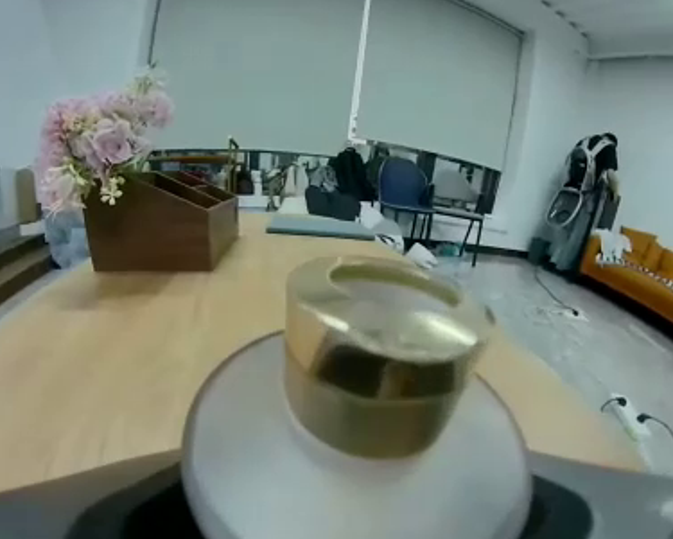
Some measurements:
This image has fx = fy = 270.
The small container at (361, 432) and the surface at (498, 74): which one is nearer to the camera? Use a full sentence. Between the small container at (361, 432) and the surface at (498, 74), the one more in the foreground is the small container at (361, 432).
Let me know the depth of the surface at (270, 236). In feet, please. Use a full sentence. The surface at (270, 236) has a depth from the camera of 1.6 feet.
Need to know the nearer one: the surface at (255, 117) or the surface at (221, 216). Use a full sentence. Comparing the surface at (255, 117) with the surface at (221, 216), the nearer to the camera is the surface at (221, 216).
